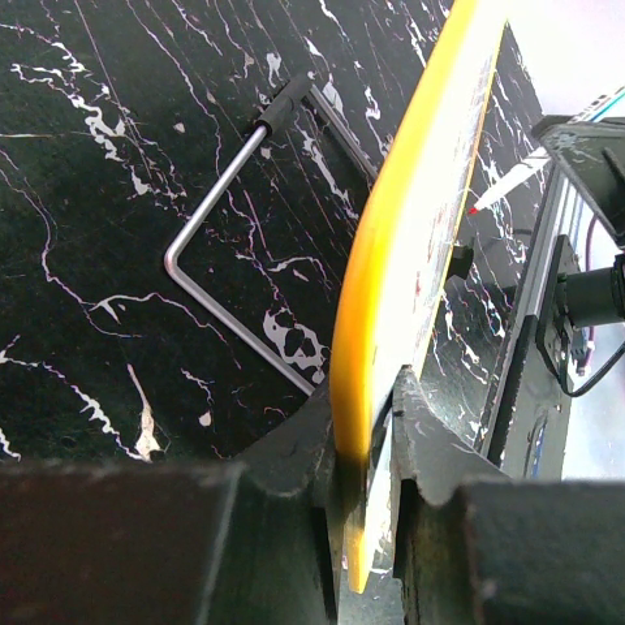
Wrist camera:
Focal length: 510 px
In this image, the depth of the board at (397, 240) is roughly 0.07m.
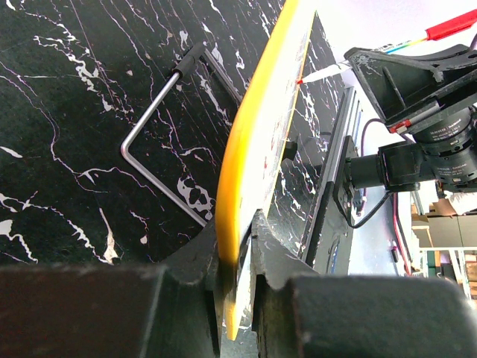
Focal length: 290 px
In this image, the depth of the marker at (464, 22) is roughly 0.26m.
